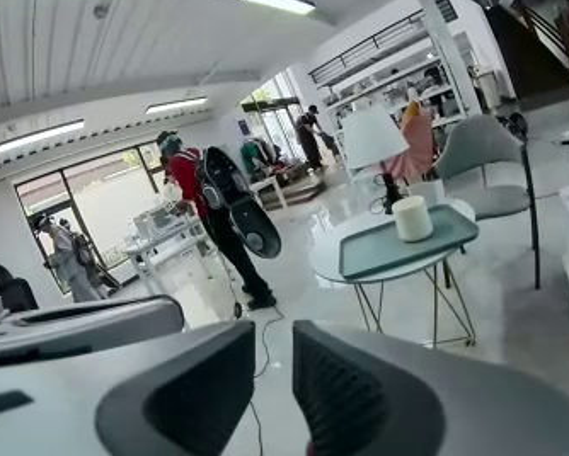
depth of the cup at x=413, y=216
I need it in feet.
Answer:
2ft
How do the spot at x=33, y=179 and the spot at x=334, y=235 compare, which is closer to the camera?
Answer:
the spot at x=334, y=235
need distance the cup at x=413, y=216 to the spot at x=270, y=92
I need it in feet.
Answer:
16ft
The spot at x=270, y=92 — depth (feet)?
Answer:
15ft
Need the farther of the spot at x=82, y=155 and the spot at x=178, y=28 from the camera.
Answer:
the spot at x=82, y=155
Need depth of the spot at x=152, y=230 from the camera. I need it in feet.
Answer:
7ft
Tell me the distance between the camera and the spot at x=292, y=225. I need it in feet.
Answer:
12ft
